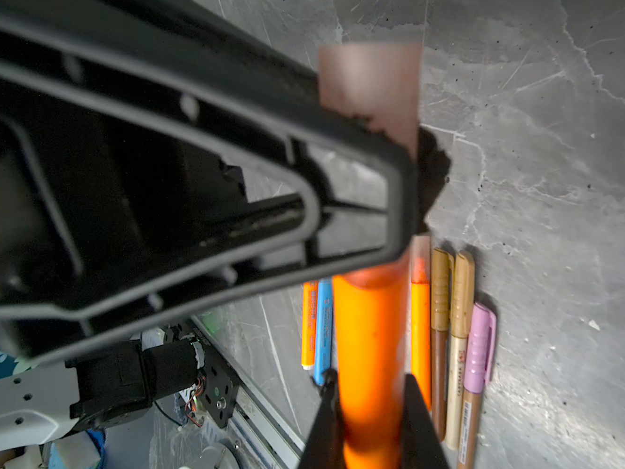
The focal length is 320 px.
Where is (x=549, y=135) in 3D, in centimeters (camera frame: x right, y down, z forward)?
(15.5, -6.0, 18.3)

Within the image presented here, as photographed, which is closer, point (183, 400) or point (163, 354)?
point (163, 354)

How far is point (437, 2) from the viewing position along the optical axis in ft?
0.77

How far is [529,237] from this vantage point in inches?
7.61

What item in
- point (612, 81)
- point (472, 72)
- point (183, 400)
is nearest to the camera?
point (612, 81)

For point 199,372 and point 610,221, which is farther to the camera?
point 199,372

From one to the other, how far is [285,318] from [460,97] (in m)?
0.28

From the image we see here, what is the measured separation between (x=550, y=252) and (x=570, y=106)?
88mm

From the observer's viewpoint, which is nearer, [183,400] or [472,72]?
[472,72]

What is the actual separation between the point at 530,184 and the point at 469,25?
123mm

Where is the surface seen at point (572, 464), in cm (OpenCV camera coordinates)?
(16.1, 13.4, 18.2)

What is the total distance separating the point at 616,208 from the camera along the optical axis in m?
0.16

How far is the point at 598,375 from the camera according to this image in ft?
0.56

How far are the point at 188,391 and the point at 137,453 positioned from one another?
0.27 metres

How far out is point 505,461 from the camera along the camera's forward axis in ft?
0.69

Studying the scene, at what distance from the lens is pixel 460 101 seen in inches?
8.80

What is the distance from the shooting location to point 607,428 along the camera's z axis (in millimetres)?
168

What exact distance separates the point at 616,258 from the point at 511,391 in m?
0.11

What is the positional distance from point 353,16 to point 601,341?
320 mm

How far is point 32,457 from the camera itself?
0.76 m

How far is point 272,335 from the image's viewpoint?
39.0 centimetres

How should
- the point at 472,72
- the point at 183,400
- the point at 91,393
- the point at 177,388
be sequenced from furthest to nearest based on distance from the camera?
1. the point at 183,400
2. the point at 177,388
3. the point at 91,393
4. the point at 472,72

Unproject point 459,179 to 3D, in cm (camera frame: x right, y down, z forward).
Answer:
(11.3, -4.0, 22.6)
